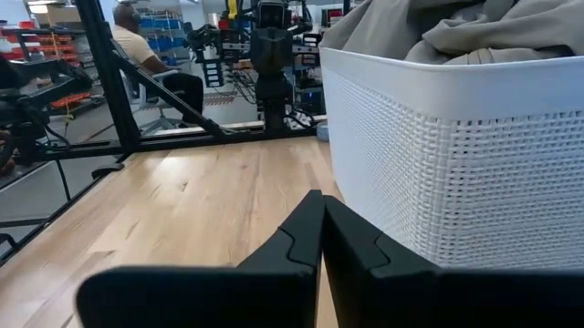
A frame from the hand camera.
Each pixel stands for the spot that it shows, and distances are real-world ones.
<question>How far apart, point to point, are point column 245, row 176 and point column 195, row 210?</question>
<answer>124 mm</answer>
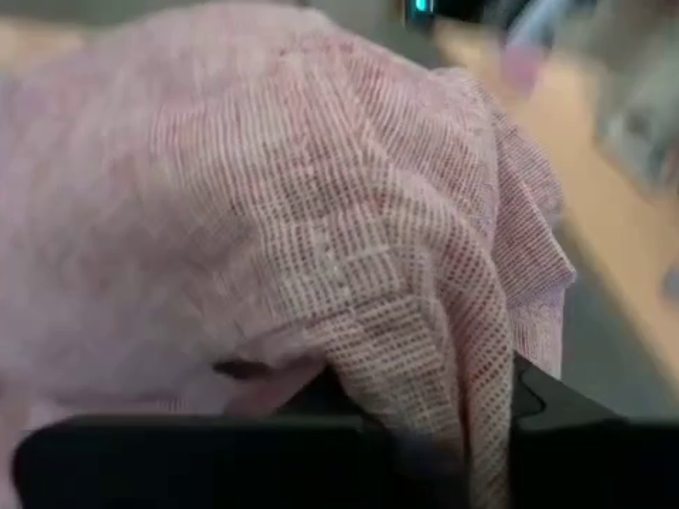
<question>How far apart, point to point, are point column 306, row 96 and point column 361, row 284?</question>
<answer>37 mm</answer>
